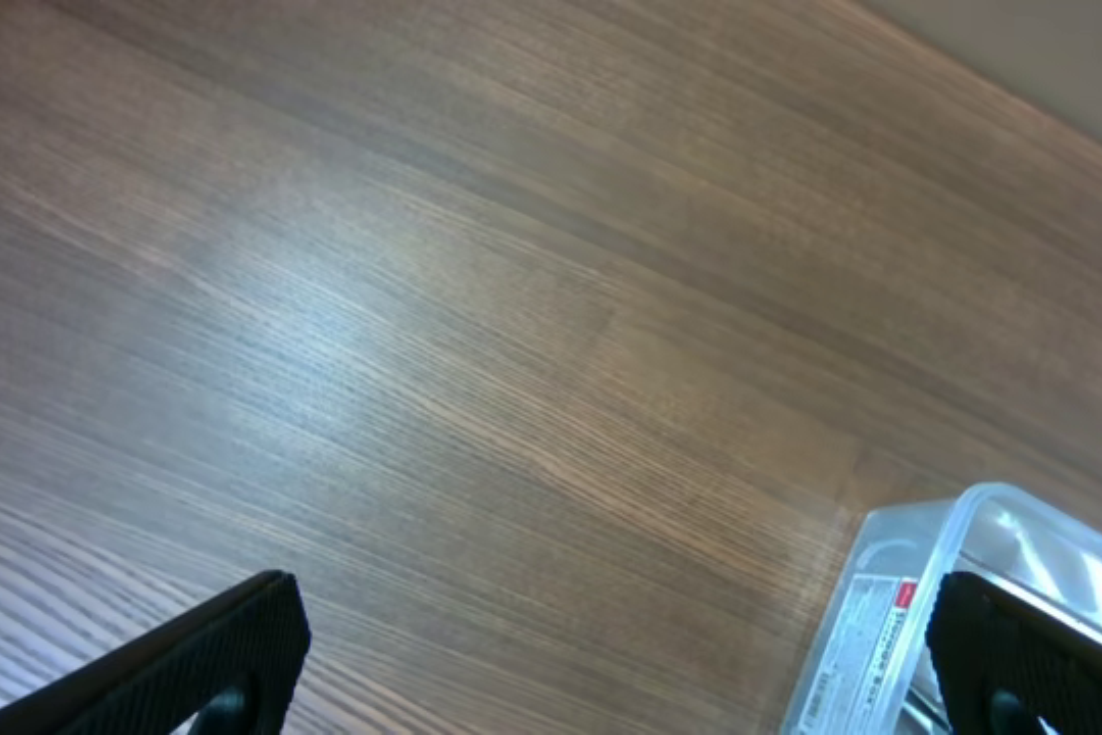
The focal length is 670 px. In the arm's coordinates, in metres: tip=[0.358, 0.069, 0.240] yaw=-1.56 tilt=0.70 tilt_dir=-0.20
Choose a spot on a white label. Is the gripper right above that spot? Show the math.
White label: at (868, 633)
Spot straight below the gripper: (534, 546)
Offset right in the image: about 0.150 m
Offset up in the image: about -0.037 m
Image right, in the arm's axes = (cos(yaw), sin(yaw)) = (cos(-1.56), sin(-1.56)) = (0.011, -1.000)
Image up, in the arm's axes = (-sin(yaw), cos(yaw)) = (1.000, 0.011)
Move = offset right * image right + offset up * image up = 0.150 * (0.011, -1.000) + (-0.037) * (1.000, 0.011) = (-0.035, -0.150) m
Target = tip + move = (0.358, 0.069) + (-0.035, -0.150) = (0.323, -0.081) m
Length of the move = sqrt((-0.035)^2 + (-0.150)^2) = 0.154 m
Lined up (within 0.02 m)? 0.154 >= 0.02, so no
